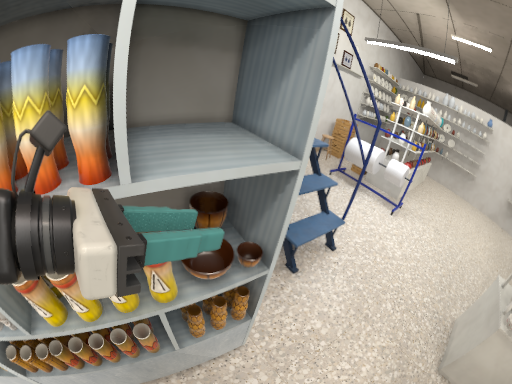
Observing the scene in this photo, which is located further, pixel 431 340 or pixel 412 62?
pixel 412 62

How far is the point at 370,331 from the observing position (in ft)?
4.00

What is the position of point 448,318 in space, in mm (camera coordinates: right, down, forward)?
(1927, 1267, 1222)

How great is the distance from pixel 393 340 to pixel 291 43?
1947 millimetres

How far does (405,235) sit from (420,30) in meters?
5.44

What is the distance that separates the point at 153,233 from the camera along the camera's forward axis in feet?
0.55

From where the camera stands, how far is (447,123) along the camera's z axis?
4.62m

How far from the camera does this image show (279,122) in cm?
52.2

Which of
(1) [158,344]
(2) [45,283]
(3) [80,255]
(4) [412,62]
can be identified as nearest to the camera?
(3) [80,255]

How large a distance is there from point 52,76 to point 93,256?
34.7 centimetres

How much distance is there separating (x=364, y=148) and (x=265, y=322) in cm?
299.9

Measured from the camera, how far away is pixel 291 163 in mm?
470

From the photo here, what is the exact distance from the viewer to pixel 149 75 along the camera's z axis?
0.48 meters

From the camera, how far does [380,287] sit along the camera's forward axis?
161.5cm

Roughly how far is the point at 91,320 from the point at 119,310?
0.301ft

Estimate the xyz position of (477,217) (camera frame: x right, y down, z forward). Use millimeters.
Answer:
(6124, 705, 3547)

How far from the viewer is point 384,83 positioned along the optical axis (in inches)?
196.69

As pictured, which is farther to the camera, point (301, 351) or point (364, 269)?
point (364, 269)

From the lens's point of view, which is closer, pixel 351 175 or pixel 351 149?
pixel 351 149

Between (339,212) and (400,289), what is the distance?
1.31 metres

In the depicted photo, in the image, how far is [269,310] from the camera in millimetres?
1353

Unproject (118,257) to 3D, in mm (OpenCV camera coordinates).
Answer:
(-90, 43, 114)

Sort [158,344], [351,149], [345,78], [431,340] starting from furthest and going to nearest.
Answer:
[345,78] → [351,149] → [431,340] → [158,344]
